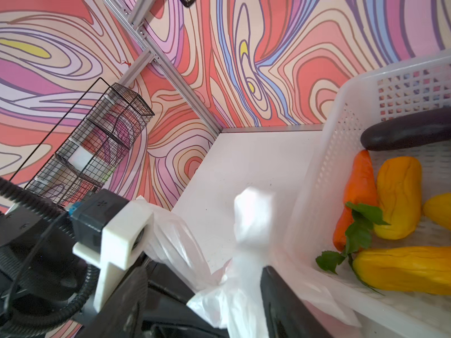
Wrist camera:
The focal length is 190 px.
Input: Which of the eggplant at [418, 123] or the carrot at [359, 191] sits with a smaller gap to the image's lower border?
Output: The carrot
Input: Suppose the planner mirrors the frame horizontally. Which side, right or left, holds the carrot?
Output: Left
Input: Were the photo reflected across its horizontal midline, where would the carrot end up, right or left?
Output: Right
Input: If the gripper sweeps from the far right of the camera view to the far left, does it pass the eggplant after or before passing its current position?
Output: Before
